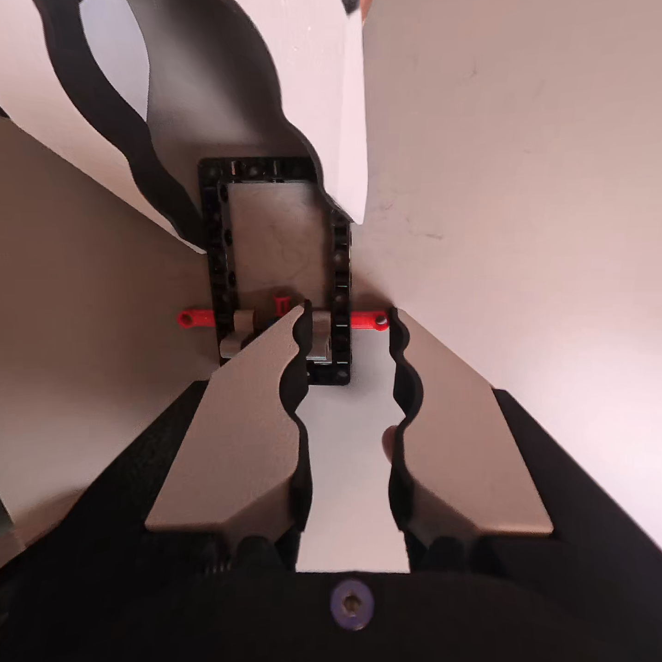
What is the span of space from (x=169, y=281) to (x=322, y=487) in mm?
121

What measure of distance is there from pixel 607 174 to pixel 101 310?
0.697ft

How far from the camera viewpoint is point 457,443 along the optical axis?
7.6 centimetres

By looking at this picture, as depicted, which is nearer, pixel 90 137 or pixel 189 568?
pixel 189 568

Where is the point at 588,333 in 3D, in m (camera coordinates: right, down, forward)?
(0.106, 0.001, 0.145)

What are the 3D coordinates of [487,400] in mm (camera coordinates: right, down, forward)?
(38, 17, 86)

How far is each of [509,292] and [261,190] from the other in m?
0.11

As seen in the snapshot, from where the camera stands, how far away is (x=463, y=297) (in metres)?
0.15

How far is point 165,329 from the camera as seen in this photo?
17.3cm

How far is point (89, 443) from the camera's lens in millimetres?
199

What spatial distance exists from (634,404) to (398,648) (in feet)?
0.53

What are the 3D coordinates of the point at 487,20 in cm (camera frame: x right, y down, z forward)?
(5.2, -10.1, 12.3)

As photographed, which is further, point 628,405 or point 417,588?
point 628,405

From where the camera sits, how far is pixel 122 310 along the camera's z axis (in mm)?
174

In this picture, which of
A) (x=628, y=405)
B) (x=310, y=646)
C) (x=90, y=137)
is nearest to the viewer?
(x=310, y=646)

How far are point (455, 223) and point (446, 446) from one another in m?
0.10

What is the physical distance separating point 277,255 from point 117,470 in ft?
0.34

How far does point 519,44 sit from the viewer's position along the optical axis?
0.403 ft

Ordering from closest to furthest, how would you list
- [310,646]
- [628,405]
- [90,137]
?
1. [310,646]
2. [90,137]
3. [628,405]

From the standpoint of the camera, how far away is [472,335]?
15.3cm

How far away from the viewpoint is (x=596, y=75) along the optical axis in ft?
0.40

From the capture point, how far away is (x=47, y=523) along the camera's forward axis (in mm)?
219
